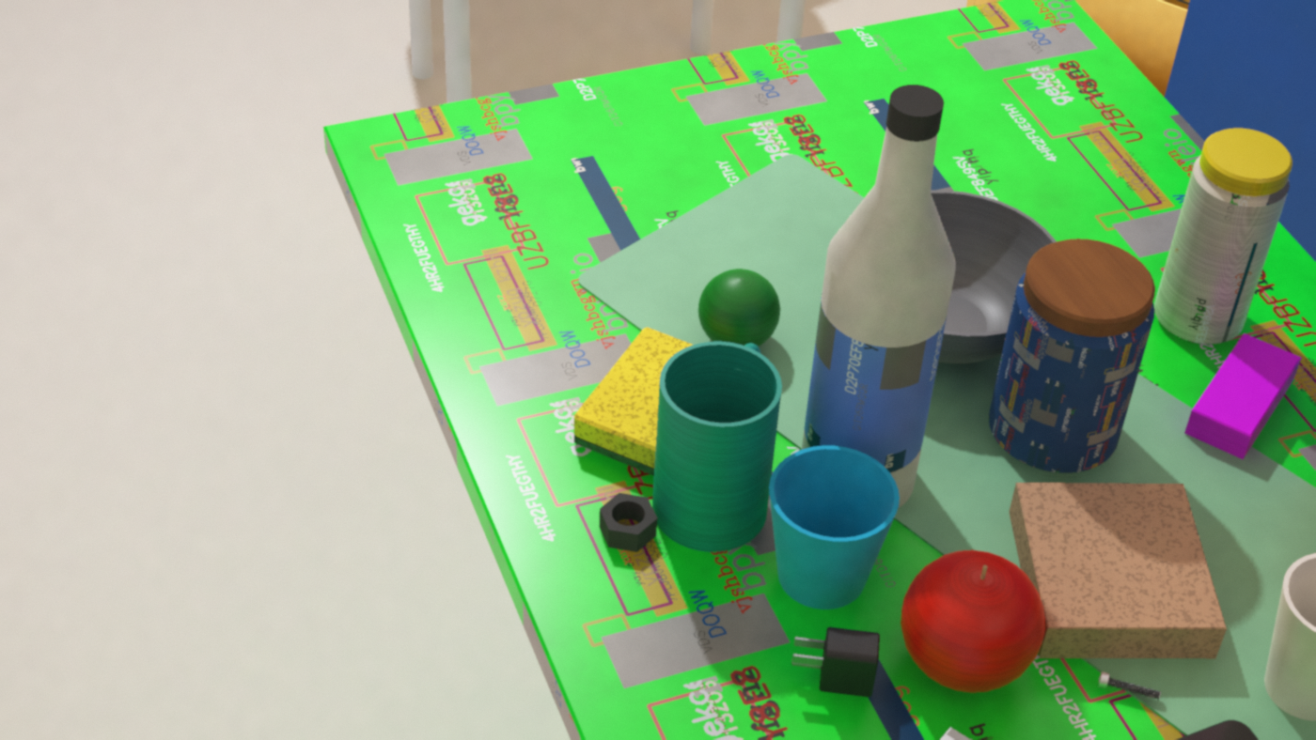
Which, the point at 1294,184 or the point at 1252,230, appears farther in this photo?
the point at 1294,184

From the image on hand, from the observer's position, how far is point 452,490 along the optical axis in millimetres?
2138

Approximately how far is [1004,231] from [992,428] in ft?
0.557

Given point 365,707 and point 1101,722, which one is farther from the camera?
point 365,707

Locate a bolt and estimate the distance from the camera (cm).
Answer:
(1127, 686), 119.1 cm

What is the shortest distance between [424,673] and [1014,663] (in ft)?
3.041

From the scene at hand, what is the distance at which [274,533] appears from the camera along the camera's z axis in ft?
6.838

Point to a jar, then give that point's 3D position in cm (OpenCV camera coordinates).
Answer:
(1072, 355), at (25.6, -0.9, 124.6)

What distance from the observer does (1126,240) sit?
4.935ft

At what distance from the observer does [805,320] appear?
1422 millimetres

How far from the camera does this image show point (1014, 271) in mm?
1431

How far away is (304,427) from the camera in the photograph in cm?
219.6

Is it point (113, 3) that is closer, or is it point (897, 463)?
point (897, 463)

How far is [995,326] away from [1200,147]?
29.7cm

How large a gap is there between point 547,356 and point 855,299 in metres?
0.293

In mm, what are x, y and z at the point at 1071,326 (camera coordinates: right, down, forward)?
(254, -27, 1235)

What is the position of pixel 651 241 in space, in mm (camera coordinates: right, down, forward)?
(-4, -94, 1477)

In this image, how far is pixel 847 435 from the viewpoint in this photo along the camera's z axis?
124.0 centimetres

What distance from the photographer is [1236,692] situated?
3.933ft
